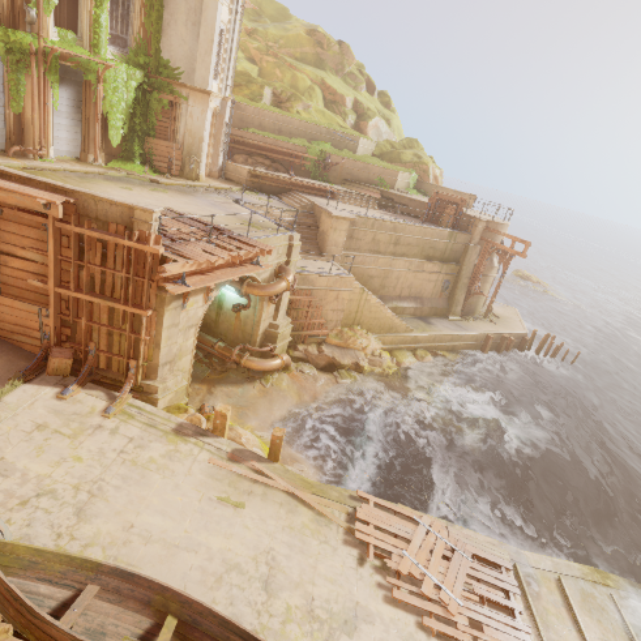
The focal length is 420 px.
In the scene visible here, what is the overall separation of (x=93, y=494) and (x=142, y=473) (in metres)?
1.20

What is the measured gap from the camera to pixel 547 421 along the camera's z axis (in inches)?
956

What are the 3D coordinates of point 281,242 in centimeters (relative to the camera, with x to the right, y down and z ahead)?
(-159, -324, 1711)

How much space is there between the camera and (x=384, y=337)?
23.8 m

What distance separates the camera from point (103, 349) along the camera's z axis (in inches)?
500

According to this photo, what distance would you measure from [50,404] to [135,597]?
5756mm

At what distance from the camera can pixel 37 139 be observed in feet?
58.9

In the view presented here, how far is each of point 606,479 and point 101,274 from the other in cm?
2375

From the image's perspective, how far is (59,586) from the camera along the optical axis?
25.5ft

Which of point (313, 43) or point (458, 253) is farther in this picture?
point (313, 43)

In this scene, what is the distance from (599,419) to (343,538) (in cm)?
2237

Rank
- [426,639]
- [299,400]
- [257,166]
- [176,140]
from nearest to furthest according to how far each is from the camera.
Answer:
[426,639]
[299,400]
[176,140]
[257,166]

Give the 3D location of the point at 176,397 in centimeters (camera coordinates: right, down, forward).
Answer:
(-462, 246, 1368)

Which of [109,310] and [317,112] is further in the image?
[317,112]

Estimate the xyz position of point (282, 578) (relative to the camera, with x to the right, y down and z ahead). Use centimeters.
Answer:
(-86, 596, 980)

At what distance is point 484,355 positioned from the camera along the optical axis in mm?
28729

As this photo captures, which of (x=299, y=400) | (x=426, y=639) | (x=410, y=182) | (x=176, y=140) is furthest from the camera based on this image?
(x=410, y=182)

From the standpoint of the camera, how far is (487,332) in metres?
28.4

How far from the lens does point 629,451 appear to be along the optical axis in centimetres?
2337

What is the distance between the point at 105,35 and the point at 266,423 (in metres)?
18.2

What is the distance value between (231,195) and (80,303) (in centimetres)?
1243

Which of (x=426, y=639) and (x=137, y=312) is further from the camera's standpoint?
(x=137, y=312)

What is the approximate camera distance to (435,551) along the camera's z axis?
12.0 m
